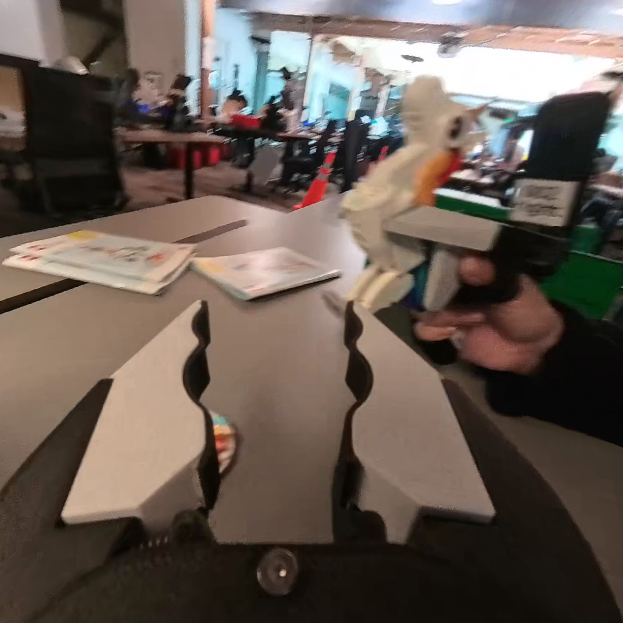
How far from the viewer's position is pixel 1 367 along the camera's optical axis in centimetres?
22.8

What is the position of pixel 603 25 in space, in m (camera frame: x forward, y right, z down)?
(4.545, 3.294, -3.235)

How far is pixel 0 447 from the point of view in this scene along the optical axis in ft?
0.575

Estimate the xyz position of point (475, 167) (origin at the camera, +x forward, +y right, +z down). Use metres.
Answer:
(3.813, 1.638, -1.445)

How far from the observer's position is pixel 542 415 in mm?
300

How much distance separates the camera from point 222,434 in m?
0.208

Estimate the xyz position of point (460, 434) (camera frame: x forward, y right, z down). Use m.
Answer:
(0.078, 0.033, 0.028)

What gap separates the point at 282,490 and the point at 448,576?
16.1cm

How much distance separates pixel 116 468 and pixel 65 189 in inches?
86.49

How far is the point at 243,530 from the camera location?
167mm

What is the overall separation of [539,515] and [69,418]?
0.098m

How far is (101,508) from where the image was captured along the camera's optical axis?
0.183 feet

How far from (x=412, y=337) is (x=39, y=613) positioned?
0.360 m

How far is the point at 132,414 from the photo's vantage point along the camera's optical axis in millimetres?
75

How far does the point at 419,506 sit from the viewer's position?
0.062 m

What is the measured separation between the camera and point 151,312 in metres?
0.328
